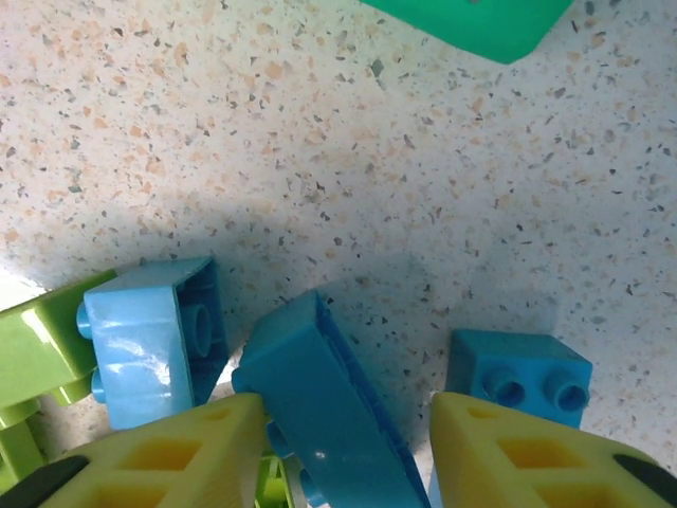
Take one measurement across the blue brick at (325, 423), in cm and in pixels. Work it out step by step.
Physical size ≈ 2.9 cm
Opposite edges: (276, 452), (376, 394)
Apparent size = sqrt((376 - 276)^2 + (452 - 394)^2) = 116 px
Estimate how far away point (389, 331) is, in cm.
12.3
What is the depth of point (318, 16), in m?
0.106
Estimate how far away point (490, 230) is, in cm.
11.9
